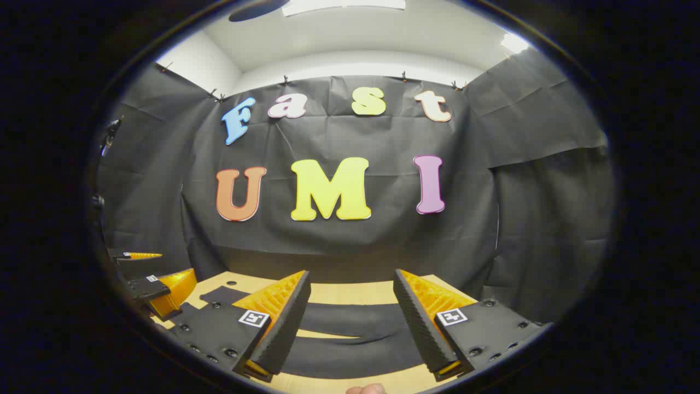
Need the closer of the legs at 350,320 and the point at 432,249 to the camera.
legs at 350,320
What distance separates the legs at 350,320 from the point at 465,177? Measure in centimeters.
88.8
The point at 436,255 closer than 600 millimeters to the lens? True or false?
false
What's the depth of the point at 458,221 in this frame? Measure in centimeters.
77.0
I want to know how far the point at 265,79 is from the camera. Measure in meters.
0.780
